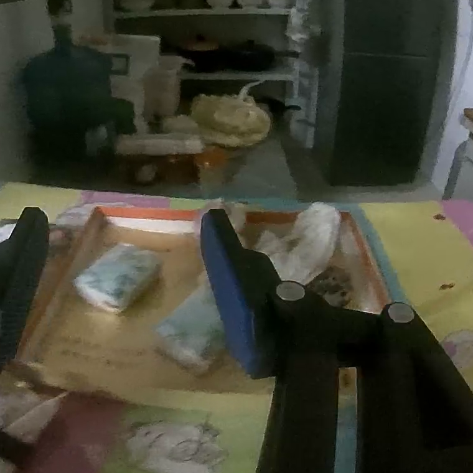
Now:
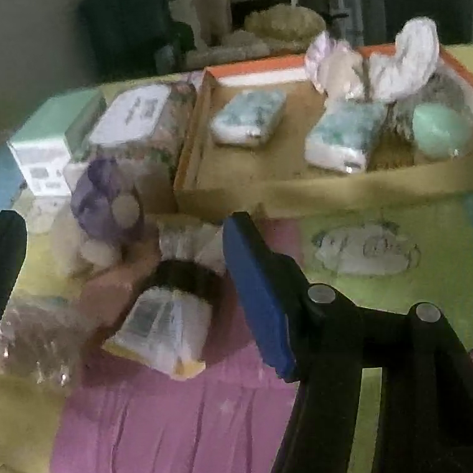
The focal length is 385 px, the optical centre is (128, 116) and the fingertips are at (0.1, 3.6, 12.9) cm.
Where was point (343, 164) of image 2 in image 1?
[184, 362]
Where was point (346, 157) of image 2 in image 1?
[186, 357]
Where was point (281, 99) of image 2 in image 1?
[154, 264]
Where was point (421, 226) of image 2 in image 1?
[238, 441]
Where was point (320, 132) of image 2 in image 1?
[170, 325]
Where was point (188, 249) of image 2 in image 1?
[5, 417]
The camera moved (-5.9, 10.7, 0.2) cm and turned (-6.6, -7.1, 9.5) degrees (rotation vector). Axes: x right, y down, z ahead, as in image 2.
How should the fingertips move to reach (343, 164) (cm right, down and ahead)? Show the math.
Same point in image 1: (184, 362)
Lens distortion: too large to triangulate
Depth ≈ 25.2 cm
Right of the camera ≈ 16.0 cm
Down from the camera ≈ 3.6 cm
From the fingertips = (right, down, depth) - fingertips = (16.0, 3.6, 25.2) - (0.1, 3.6, 12.9) = (15.9, 0.0, 12.3) cm
Between the fingers? no
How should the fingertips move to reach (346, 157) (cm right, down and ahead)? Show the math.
Same point in image 1: (186, 357)
Lens distortion: too large to triangulate
Depth ≈ 24.8 cm
Right of the camera ≈ 16.0 cm
Down from the camera ≈ 3.0 cm
From the fingertips = (right, down, depth) - fingertips = (16.0, 3.0, 24.8) - (0.1, 3.6, 12.9) = (15.9, -0.6, 11.9) cm
Between the fingers? no
